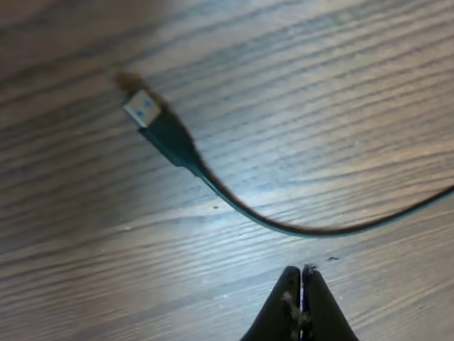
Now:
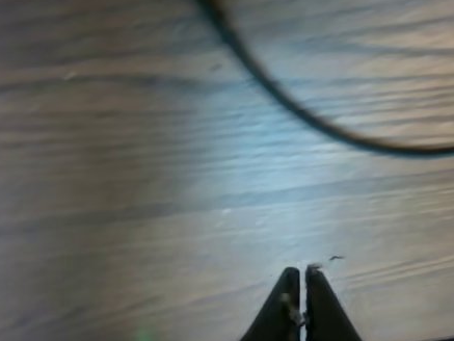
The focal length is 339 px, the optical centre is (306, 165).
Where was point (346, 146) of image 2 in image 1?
[300, 236]
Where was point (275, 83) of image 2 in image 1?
[250, 208]
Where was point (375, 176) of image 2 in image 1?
[325, 251]
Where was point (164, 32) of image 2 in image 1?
[186, 195]
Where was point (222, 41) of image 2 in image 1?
[218, 193]
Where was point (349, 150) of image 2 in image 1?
[304, 238]
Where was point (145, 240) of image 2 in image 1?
[165, 331]
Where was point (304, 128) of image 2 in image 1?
[272, 230]
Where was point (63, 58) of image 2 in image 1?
[125, 219]
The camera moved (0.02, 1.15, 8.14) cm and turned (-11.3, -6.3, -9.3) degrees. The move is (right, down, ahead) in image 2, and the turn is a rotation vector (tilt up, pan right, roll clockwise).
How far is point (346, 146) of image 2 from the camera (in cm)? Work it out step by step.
In image 1: (300, 236)
Lens distortion: small
With the camera's turn undone = (300, 236) rotated by (11.3, 6.3, 9.3) degrees = (331, 170)
Shift in y = 170 − 146 = 24 px
Pixels from centre = 170 − 165 = 5 px
Depth = (focal length × move down − pixels from centre × move ahead) / shift = (339 × 1.15 − 5 × 8.14) / 24 = (389.85 − 40.7) / 24 = 349.15 / 24 = 14.5 cm
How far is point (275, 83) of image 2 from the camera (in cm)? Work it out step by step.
In image 1: (250, 208)
Lens distortion: small
With the camera's turn undone = (250, 208) rotated by (11.3, 6.3, 9.3) degrees = (287, 135)
Shift in y = 135 − 83 = 52 px
Pixels from centre = 135 − 165 = -30 px
Depth = (focal length × move down − pixels from centre × move ahead) / shift = (339 × 1.15 − (-30) × 8.14) / 52 = (389.85 − (-244.2)) / 52 = 634.05 / 52 = 12.2 cm
